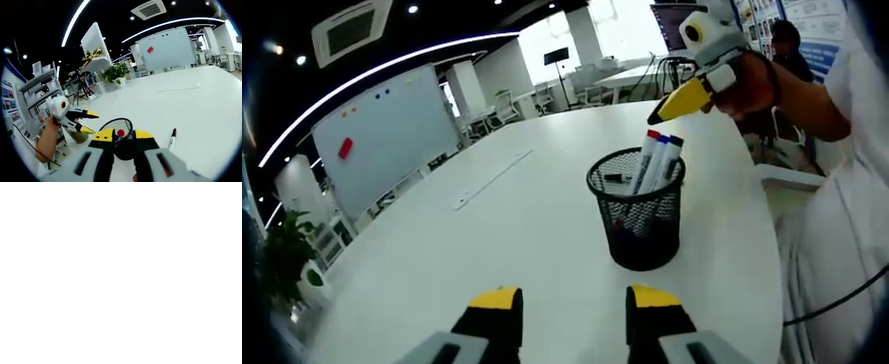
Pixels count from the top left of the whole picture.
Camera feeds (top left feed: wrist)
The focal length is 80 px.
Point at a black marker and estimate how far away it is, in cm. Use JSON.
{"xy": [172, 139], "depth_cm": 15.5}
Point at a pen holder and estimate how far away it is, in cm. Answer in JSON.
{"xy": [115, 125], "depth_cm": 20.4}
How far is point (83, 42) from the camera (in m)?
1.378
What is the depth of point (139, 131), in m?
0.091
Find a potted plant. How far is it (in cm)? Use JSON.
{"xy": [117, 72], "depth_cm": 94.8}
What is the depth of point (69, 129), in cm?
20.0
